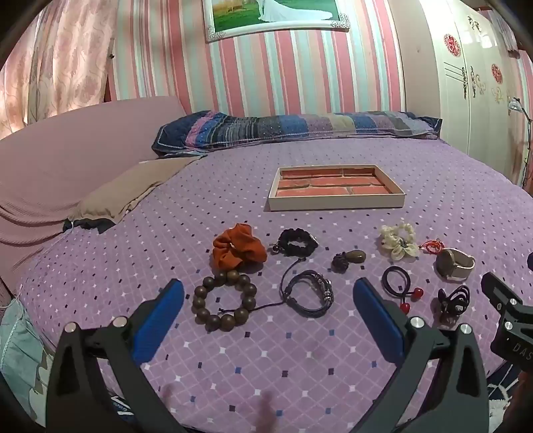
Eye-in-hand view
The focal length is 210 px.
Operator: What gripper opening do I need for the orange scrunchie?
1. 19.7 cm
2. 10.4 cm
3. 5.5 cm
Robot: 3.
Operator: Can you tell how far the purple bedspread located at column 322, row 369 is from the camera?
1. 17.9 cm
2. 10.7 cm
Robot: 1.
Operator: Could you work out the distance between the purple bedspread located at column 322, row 369 and the orange scrunchie located at column 247, row 248?
1. 10.2 cm
2. 20.0 cm
Robot: 2.
